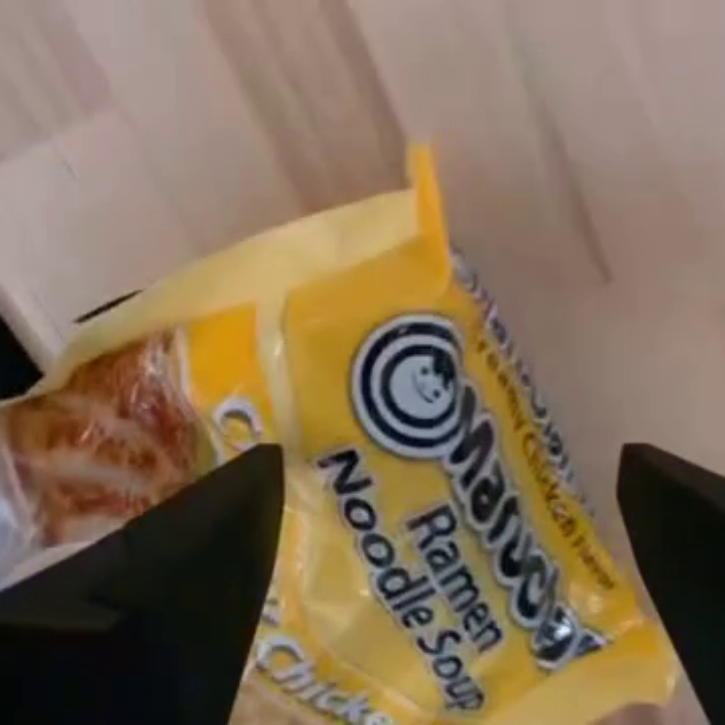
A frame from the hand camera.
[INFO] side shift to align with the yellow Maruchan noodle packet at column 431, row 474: Left 6 millimetres.
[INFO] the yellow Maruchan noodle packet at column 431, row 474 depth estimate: 112 millimetres.
